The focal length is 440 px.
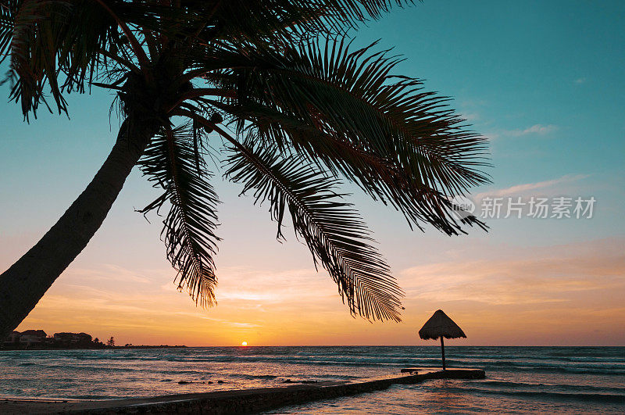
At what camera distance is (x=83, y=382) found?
19.8 m

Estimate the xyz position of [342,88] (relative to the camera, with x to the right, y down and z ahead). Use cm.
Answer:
(20, -79, 293)

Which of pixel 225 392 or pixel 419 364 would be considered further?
pixel 419 364

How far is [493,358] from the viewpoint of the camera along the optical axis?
4538 cm

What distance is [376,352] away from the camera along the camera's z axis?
220ft

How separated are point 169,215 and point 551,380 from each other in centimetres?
2484

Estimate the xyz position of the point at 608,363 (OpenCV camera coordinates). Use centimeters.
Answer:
(2542, 1333, 3778)

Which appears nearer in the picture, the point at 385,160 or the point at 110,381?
the point at 385,160

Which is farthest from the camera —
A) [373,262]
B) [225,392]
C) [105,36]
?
[225,392]

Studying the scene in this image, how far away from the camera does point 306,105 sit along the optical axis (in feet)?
10.1

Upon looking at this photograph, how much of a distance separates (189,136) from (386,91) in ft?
8.62

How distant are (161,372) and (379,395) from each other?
19463 mm

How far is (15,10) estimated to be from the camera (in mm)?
2559

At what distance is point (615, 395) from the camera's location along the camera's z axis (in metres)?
16.7

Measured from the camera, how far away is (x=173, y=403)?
723 cm

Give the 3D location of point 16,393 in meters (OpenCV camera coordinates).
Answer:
(-10.10, 6.35, 15.05)

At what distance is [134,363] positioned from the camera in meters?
38.0

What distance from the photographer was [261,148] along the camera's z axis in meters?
4.46

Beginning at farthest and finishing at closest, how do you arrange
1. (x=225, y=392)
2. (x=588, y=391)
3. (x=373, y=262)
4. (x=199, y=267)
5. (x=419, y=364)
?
(x=419, y=364), (x=588, y=391), (x=225, y=392), (x=199, y=267), (x=373, y=262)

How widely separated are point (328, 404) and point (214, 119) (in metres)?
8.78

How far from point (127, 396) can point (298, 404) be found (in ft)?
23.7

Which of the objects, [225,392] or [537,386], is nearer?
[225,392]

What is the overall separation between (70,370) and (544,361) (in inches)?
1493
